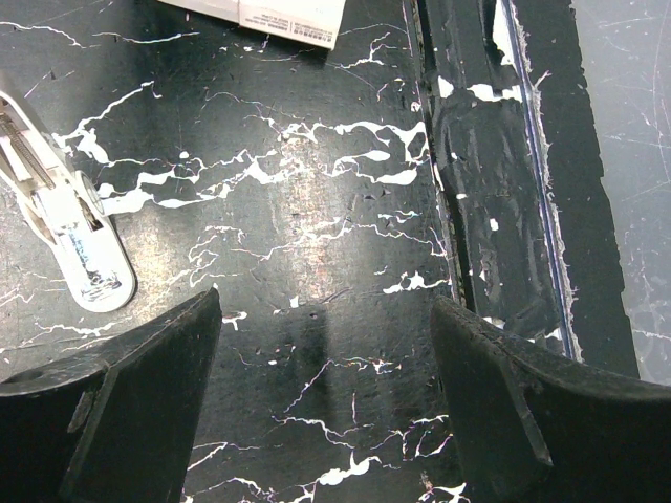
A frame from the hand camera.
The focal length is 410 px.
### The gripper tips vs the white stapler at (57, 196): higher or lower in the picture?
Lower.

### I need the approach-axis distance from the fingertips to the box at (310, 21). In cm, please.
16

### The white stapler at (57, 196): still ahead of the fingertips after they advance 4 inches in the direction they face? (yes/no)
No.

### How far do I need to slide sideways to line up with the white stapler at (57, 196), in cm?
left 12

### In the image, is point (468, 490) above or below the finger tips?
Below.

